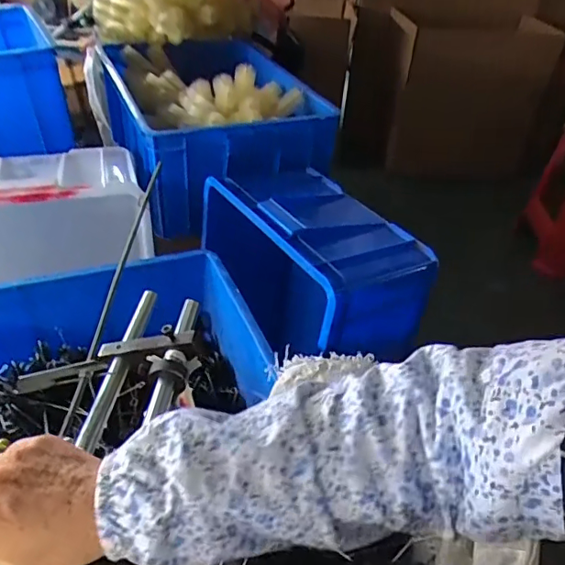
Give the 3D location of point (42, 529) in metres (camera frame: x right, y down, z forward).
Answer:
(-0.132, 0.136, 0.293)

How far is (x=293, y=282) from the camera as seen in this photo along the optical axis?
4.063ft

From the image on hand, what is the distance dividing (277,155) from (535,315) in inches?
45.58

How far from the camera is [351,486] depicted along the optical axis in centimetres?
30.1

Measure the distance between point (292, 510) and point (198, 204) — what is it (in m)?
0.81

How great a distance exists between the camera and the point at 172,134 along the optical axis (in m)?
0.95

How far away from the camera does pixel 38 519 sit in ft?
0.96

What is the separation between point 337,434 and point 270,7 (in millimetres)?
1337

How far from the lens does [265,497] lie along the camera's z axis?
29.3 cm

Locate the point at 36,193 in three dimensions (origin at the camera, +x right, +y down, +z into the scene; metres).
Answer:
(-0.409, -0.149, 0.885)

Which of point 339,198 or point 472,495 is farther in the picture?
point 339,198

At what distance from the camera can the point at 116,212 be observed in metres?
1.18

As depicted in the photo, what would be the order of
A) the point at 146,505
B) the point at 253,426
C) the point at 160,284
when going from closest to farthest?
the point at 146,505 < the point at 253,426 < the point at 160,284

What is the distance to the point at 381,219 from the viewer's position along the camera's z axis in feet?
3.10

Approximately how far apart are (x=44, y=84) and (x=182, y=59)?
35.3 cm

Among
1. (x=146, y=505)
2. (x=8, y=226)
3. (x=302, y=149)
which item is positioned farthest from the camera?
(x=8, y=226)

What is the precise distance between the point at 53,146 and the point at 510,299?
1.40 m

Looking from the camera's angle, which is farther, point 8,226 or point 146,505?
point 8,226

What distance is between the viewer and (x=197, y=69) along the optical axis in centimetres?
127.9

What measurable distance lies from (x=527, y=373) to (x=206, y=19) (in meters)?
1.23

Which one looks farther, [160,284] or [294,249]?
[160,284]

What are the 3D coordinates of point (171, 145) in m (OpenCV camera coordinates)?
(-0.200, -0.248, 0.964)

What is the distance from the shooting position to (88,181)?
3.655ft
